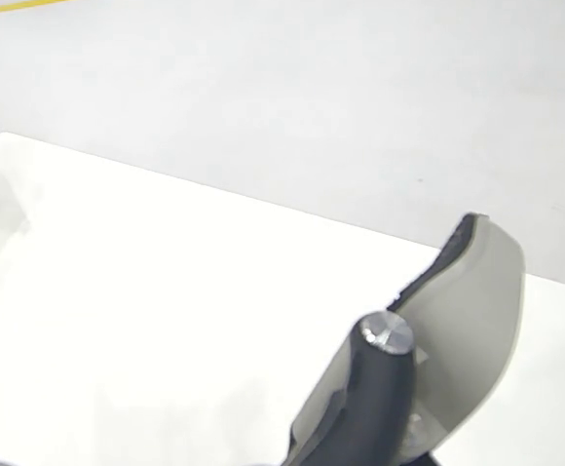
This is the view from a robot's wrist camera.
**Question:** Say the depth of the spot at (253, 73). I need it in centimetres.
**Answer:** around 157.3cm

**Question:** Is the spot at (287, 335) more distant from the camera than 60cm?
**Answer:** nope

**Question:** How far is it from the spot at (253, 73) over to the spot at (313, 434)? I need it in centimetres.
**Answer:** around 160.6cm

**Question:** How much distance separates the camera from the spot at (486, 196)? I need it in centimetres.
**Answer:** around 111.7cm

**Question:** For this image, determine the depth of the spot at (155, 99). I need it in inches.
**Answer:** around 64.9in

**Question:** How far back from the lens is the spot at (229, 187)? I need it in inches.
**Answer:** around 52.5in

